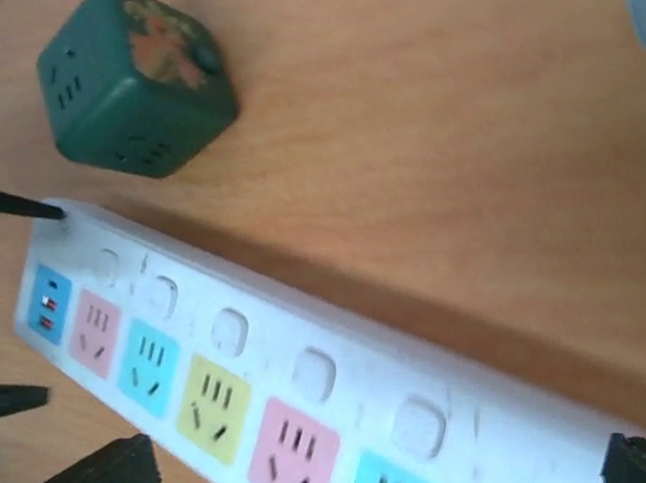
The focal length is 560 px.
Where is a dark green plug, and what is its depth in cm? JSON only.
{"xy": [138, 93], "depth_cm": 21.3}
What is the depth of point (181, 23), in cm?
24.3
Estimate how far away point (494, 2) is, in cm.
19.1
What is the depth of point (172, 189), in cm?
27.7
